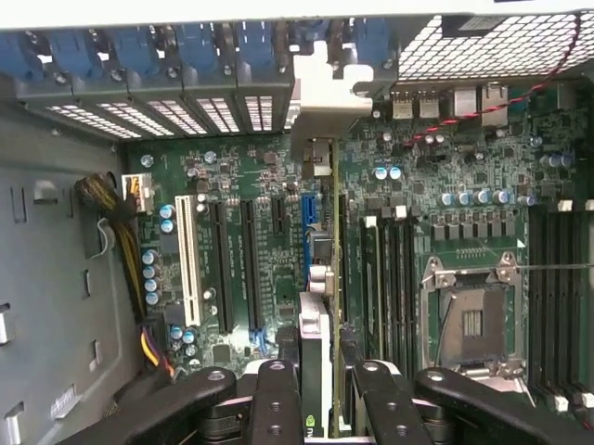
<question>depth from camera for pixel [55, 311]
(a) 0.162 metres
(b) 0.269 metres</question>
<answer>a</answer>
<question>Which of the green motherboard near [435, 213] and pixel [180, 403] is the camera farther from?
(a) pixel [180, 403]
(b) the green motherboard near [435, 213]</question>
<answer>b</answer>
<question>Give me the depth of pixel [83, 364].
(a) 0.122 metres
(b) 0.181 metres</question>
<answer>b</answer>
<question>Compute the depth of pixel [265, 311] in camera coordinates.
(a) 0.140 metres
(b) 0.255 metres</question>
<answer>b</answer>
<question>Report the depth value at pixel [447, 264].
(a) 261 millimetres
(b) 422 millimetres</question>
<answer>a</answer>
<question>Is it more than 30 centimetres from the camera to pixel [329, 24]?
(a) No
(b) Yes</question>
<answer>a</answer>
